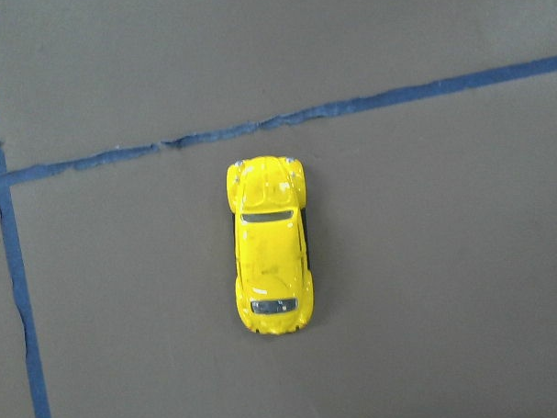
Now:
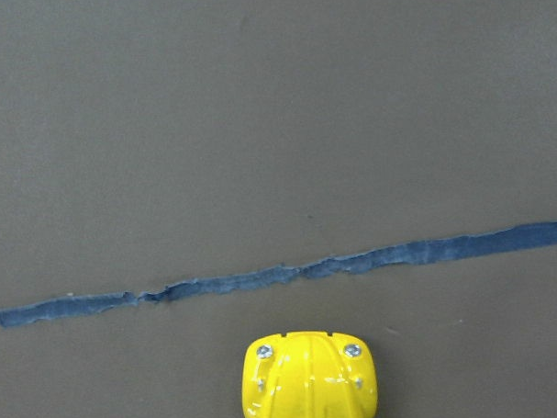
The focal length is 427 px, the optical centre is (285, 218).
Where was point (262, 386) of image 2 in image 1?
[238, 179]
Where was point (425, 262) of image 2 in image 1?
[335, 115]
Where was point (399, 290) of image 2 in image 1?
[320, 133]
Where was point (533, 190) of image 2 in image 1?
[399, 68]
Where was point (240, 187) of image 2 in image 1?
[219, 75]
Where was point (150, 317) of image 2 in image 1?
[168, 158]
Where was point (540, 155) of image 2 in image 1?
[403, 46]
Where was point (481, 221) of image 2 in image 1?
[368, 89]
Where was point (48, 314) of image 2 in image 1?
[104, 160]
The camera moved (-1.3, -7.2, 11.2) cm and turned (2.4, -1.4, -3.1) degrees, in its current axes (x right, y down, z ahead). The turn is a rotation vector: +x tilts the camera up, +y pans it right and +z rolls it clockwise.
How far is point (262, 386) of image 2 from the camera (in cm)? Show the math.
In image 1: (238, 179)
Lens distortion: small
Corrected for the turn = (238, 179) rotated by (-2.4, 1.4, 3.1) degrees = (250, 195)
Parallax in y = 195 - 386 = -191 px
Pixels from centre = 195 - 218 = -23 px
Depth = (focal length × move down - pixels from centre × move ahead) / parallax = (427 × (-7.2) - (-23) × 11.2) / (-191) = (-3074.4 - (-257.6)) / (-191) = -2816.8 / (-191) = 14.7 cm
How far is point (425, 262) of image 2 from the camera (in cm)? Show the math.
In image 1: (335, 115)
Lens distortion: small
Corrected for the turn = (335, 115) rotated by (-2.4, 1.4, 3.1) degrees = (350, 137)
Parallax in y = 137 - 262 = -125 px
Pixels from centre = 137 - 218 = -81 px
Depth = (focal length × move down - pixels from centre × move ahead) / parallax = (427 × (-7.2) - (-81) × 11.2) / (-125) = (-3074.4 - (-907.2)) / (-125) = -2167.2 / (-125) = 17.3 cm
